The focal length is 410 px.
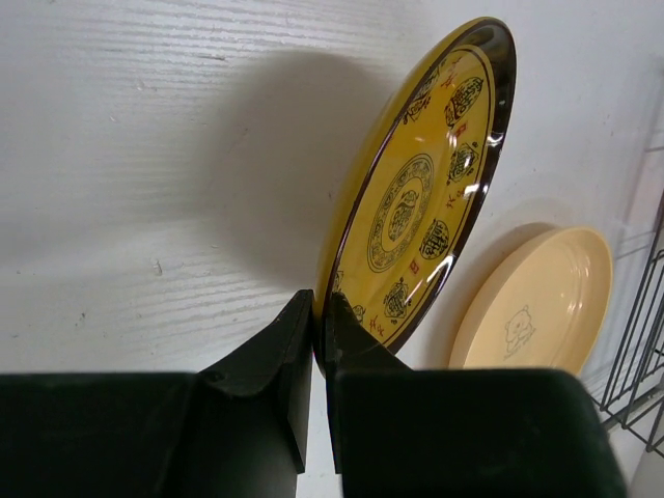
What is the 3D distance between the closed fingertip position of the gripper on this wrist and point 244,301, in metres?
0.06

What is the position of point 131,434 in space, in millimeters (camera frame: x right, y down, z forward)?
(-16, 14, 31)

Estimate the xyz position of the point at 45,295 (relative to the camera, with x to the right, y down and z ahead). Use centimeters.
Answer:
(-10.9, 1.5, 15.1)

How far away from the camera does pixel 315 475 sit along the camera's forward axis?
0.888ft

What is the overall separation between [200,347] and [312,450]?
11.7 cm

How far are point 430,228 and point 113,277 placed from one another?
0.15 m

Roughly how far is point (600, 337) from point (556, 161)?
26.9 cm

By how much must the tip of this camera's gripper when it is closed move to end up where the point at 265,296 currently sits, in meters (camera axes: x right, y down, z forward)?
(-0.029, 0.004, 0.054)

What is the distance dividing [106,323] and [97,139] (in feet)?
0.24

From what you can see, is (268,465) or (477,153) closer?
(268,465)

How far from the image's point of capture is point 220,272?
18.6cm

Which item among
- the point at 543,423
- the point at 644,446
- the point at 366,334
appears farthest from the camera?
the point at 644,446

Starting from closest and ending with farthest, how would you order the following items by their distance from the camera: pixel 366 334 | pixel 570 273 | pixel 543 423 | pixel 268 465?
pixel 543 423
pixel 268 465
pixel 366 334
pixel 570 273

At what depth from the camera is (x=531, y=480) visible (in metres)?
0.03

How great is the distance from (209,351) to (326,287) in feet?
0.34

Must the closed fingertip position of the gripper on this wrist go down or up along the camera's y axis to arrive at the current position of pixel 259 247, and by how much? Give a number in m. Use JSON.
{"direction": "up", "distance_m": 0.020}

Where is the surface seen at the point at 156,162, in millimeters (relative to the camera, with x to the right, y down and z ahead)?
(-69, -36, 157)

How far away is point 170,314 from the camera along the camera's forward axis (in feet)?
0.59

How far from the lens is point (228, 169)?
0.567 ft

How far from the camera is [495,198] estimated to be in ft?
0.91

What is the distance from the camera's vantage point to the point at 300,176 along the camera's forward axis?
0.630ft

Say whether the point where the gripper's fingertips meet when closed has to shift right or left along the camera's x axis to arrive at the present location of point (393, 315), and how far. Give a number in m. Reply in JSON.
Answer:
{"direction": "right", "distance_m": 0.036}

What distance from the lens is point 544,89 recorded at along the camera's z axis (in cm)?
26.8

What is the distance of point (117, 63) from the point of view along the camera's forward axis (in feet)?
0.46

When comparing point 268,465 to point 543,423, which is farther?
point 268,465

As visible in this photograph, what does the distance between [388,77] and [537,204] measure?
0.574 feet

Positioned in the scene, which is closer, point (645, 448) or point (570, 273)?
point (570, 273)
